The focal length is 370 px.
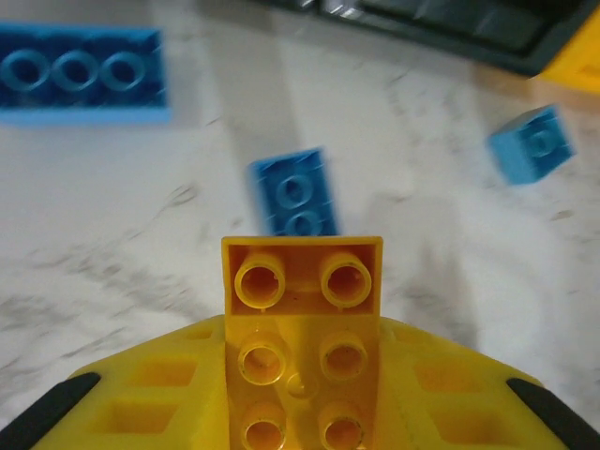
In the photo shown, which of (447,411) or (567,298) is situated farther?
(567,298)

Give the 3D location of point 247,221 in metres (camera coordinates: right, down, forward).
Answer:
(-0.024, -0.001, 0.174)

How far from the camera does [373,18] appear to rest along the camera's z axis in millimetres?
154

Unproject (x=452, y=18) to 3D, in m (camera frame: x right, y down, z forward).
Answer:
(0.067, -0.090, 0.159)

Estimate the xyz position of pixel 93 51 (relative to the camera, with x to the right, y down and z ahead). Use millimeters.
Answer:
(-77, -65, 137)

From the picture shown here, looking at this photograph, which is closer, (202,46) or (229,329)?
(229,329)

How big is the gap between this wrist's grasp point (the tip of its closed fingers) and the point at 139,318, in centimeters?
9.9

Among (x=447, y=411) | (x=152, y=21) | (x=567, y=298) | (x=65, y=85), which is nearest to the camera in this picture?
(x=447, y=411)

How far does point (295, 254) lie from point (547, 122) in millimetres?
190

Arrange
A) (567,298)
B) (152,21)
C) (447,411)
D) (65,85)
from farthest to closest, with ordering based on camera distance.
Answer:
(567,298), (152,21), (65,85), (447,411)

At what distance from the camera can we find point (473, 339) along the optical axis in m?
0.212

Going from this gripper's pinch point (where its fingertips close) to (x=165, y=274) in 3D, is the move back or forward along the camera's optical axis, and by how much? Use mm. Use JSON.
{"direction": "forward", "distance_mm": 69}

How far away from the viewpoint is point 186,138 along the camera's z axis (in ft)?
0.543

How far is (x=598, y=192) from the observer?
23.6 centimetres

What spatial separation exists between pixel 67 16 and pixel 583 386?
13.83 inches

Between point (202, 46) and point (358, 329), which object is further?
point (202, 46)

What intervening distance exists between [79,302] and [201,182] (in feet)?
0.239

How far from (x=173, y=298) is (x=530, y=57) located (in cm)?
20.2

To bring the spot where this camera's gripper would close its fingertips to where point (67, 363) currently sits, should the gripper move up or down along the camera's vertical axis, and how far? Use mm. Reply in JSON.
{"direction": "down", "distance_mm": 30}

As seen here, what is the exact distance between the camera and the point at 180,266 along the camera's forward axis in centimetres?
16.6

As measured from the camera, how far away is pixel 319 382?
74 millimetres

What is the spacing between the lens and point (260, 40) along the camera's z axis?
173mm

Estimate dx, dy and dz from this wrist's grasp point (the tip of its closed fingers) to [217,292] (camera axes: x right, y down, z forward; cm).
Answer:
(-3.9, 0.2, 7.6)

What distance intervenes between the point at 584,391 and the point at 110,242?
0.973ft

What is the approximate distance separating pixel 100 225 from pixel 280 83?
4.11 inches

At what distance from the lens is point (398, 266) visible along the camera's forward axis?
197 millimetres

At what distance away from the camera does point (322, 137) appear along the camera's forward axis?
0.601ft
